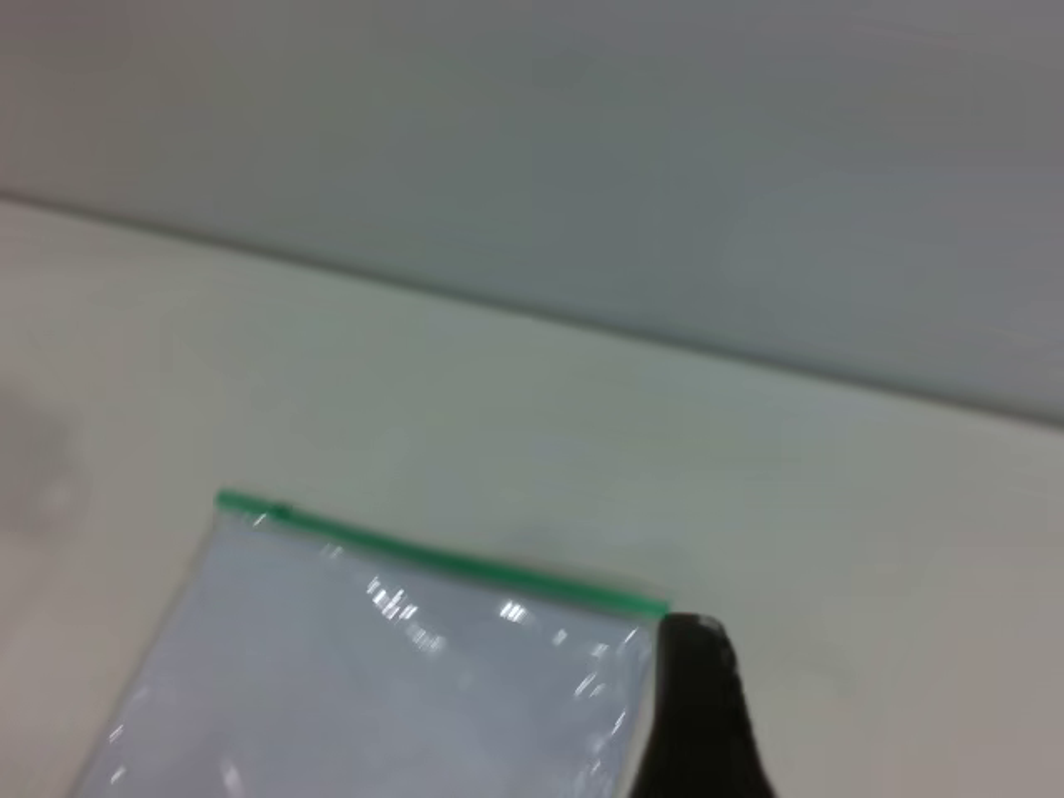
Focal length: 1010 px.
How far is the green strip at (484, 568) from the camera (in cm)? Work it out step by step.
Actual span ≈ 31.9 cm
Endpoints: (217, 500), (663, 614)
Span in pixels = √((663 - 217)² + (614 - 500)²) = 460 px
Depth = focal length × actual span / span in pixels = 1010 × 31.9 / 460 = 70.0 cm
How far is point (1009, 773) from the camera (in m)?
0.568
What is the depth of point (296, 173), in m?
0.748
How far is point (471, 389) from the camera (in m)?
0.745
